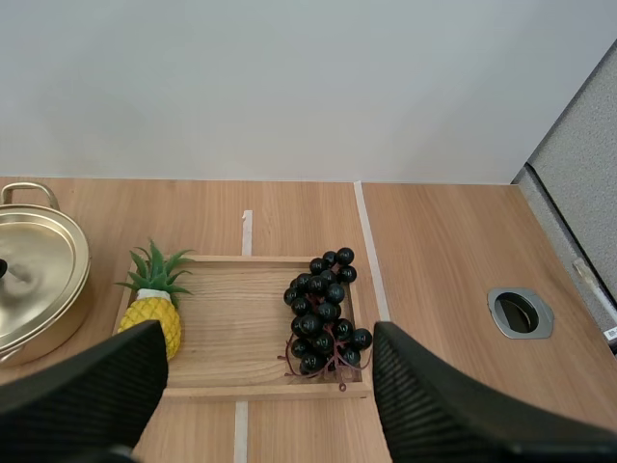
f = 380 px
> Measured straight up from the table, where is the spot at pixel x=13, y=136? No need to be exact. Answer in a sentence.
It's 0.07 m up.
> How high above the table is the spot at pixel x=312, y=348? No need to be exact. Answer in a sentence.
Its height is 0.04 m.
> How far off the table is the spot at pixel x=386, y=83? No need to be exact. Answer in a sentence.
It's 0.17 m up.
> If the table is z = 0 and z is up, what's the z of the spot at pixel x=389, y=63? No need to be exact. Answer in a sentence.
It's 0.19 m up.
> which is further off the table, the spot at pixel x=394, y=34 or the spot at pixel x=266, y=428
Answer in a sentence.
It's the spot at pixel x=394, y=34.
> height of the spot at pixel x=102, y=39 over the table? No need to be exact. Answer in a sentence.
It's 0.20 m up.
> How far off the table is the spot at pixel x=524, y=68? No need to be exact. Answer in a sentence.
Its height is 0.19 m.
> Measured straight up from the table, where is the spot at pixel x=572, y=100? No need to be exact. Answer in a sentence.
Its height is 0.15 m.
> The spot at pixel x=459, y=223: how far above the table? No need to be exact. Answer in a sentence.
It's 0.00 m up.
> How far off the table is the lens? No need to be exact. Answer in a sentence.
It's 0.40 m up.
